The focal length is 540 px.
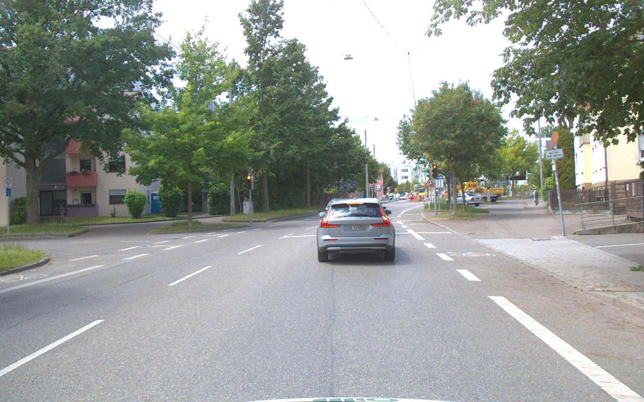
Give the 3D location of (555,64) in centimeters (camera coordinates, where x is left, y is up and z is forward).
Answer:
(-431, 239, 1021)

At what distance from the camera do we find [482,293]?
885cm

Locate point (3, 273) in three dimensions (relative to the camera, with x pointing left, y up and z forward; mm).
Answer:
(7924, -1765, 13273)

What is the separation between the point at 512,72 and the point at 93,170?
44539 mm

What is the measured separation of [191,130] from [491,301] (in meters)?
24.2

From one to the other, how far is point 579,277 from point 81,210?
147ft

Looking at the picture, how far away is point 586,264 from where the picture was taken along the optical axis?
12.3 meters

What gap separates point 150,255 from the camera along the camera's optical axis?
17.4 meters

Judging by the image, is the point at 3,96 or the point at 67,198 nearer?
the point at 3,96

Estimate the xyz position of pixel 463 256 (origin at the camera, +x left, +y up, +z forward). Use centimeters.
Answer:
(-353, -144, 1403)

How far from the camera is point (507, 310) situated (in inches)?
298

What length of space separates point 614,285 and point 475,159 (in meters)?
22.2

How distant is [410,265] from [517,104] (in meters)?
4.02

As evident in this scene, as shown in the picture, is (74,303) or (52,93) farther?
(52,93)

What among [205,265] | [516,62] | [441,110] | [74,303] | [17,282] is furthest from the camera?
[441,110]

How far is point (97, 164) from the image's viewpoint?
47772mm

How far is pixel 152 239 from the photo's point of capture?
25.6 meters

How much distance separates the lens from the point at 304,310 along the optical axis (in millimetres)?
7510

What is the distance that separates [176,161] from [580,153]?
30.4 m

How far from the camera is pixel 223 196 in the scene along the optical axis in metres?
51.1

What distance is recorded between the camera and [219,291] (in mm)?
9306

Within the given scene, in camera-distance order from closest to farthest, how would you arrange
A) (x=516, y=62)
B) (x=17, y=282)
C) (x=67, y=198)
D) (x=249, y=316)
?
(x=249, y=316) < (x=516, y=62) < (x=17, y=282) < (x=67, y=198)

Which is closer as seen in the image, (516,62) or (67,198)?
(516,62)
